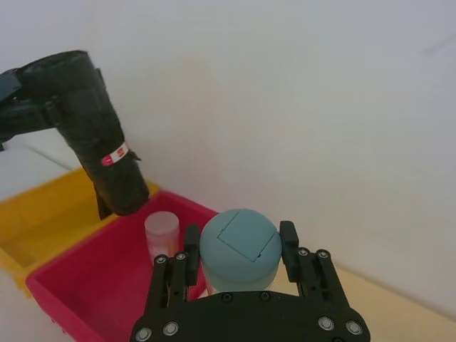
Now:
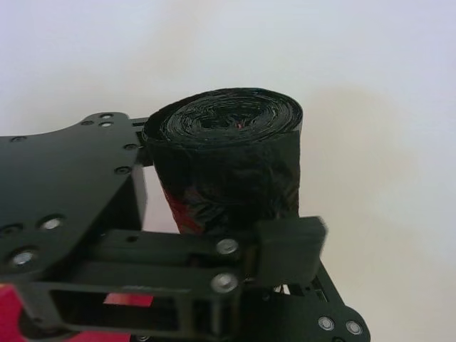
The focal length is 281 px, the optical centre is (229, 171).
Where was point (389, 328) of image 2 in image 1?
[379, 253]
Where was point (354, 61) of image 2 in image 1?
[336, 52]
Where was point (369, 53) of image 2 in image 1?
[346, 46]
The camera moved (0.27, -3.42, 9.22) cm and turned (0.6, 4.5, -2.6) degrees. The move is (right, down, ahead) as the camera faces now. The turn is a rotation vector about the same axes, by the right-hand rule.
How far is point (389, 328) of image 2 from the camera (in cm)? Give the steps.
In image 1: (379, 253)
Lens distortion: small
Corrected for the turn = (379, 253) rotated by (-0.6, -4.5, 2.6) degrees = (348, 259)
Shift in y = 259 − 328 = -69 px
Pixels from centre = 259 − 171 = 88 px
Depth = (focal length × move down − pixels from centre × move ahead) / shift = (281 × (-3.42) − 88 × 9.22) / (-69) = (-961.02 − 811.36) / (-69) = -1772.38 / (-69) = 25.7 cm
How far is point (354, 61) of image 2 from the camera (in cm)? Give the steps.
In image 1: (336, 52)
Lens distortion: small
Corrected for the turn = (336, 52) rotated by (-0.6, -4.5, 2.6) degrees = (316, 63)
Shift in x = 316 − 354 = -38 px
Pixels from centre = 316 − 229 = 87 px
Depth = (focal length × move right − pixels from centre × move ahead) / shift = (281 × 0.27 − 87 × 9.22) / (-38) = (75.87 − 802.14) / (-38) = -726.27 / (-38) = 19.1 cm
